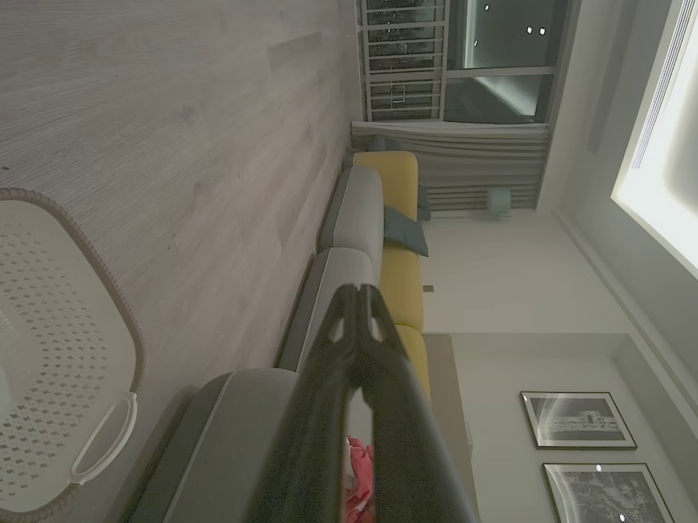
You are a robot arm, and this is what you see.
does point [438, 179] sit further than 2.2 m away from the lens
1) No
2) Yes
2
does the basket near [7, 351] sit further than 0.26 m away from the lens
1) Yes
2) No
1
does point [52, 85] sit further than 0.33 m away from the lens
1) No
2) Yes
2
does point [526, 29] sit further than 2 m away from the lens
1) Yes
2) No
1
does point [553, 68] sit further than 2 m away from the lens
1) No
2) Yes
2
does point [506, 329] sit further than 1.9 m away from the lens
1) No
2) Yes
2
